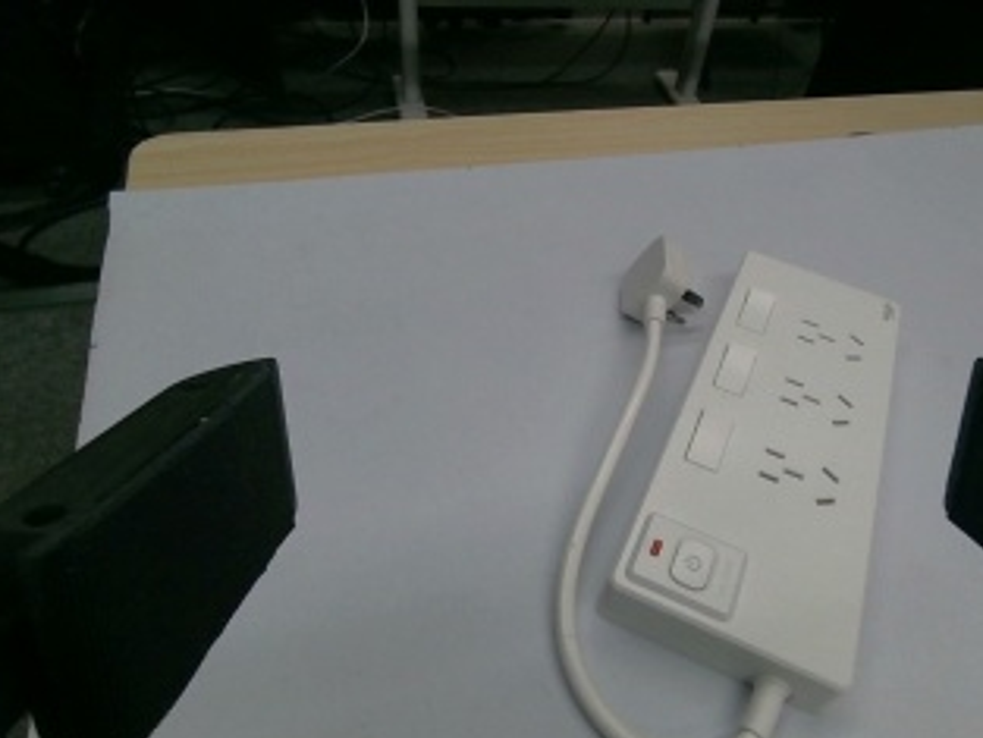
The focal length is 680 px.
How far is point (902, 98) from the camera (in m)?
0.625
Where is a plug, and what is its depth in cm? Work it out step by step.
Location: (661, 271)
Edges: (620, 298), (688, 272)
Span in pixels = sqrt((688 - 620)**2 + (298 - 272)**2) = 73 px
Physical span ~ 3.7 cm
Depth = focal length * physical span / span in pixels = 680 * 3.7 / 73 = 34.5 cm
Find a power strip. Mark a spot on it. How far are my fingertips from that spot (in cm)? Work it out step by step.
Where the fingertips would meet: at (635, 389), depth ~ 11.2 cm
Power strip: at (739, 576), depth ~ 24.1 cm
Ahead = object depth - fingertip depth = 24.1 - 11.2 = 12.9 cm
Right of the fingertips ~ 4.8 cm
Down from the fingertips ~ 6.8 cm
Distance = sqrt(ahead**2 + right**2 + down**2) = sqrt(12.9**2 + 4.8**2 + 6.8**2) = 15.4 cm
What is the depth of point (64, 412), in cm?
101.5
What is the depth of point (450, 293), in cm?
35.2
